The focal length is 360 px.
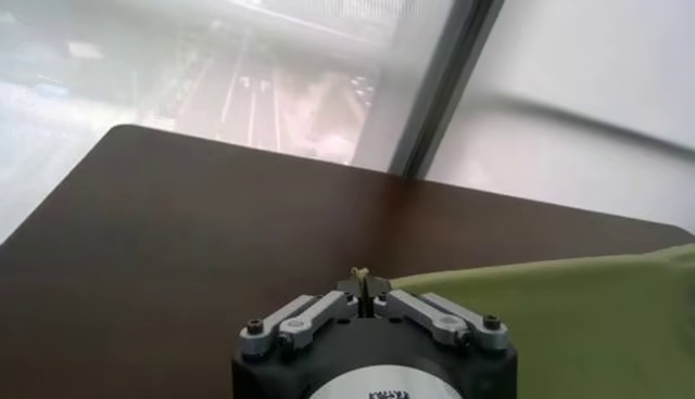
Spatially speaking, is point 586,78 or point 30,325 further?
point 586,78

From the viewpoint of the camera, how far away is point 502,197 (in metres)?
0.660

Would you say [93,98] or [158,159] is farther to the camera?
[93,98]

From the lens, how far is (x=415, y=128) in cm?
76.9

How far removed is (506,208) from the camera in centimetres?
62.3

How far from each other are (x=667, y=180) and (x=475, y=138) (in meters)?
0.625

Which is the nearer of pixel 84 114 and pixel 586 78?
pixel 84 114

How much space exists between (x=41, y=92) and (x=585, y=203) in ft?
4.089

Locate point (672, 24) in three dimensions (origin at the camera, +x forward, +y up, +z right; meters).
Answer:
(0.735, 0.365, 0.670)

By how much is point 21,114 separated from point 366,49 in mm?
603

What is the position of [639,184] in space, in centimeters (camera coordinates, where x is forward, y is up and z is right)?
(97.8, 4.4, 80.3)

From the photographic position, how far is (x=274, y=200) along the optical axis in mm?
452

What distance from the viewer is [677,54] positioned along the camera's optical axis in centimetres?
77.6

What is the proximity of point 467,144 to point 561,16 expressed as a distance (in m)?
0.302

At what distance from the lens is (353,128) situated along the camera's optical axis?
742 mm

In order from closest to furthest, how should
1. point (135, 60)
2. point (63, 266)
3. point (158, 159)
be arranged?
1. point (63, 266)
2. point (158, 159)
3. point (135, 60)

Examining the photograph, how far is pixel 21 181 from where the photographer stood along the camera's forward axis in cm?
65.0

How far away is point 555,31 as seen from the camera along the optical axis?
707mm

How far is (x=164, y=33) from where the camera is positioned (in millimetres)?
578

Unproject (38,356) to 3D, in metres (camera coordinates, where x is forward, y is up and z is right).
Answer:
(0.230, -0.101, -0.202)

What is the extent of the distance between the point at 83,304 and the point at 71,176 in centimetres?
18.4

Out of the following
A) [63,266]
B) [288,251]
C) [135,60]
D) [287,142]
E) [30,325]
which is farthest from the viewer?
[287,142]

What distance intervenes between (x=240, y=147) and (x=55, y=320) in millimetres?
336
